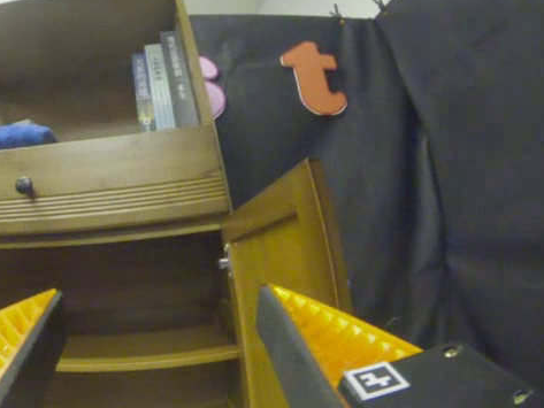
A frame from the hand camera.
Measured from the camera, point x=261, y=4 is 93.9 inches away.
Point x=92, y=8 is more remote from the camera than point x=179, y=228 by 5.6 inches.
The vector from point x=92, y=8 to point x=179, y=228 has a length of 23.6 inches.
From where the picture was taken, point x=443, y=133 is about 41.3 inches away.
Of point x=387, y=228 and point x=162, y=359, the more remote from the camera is point x=387, y=228.
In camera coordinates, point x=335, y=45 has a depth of 45.3 inches.
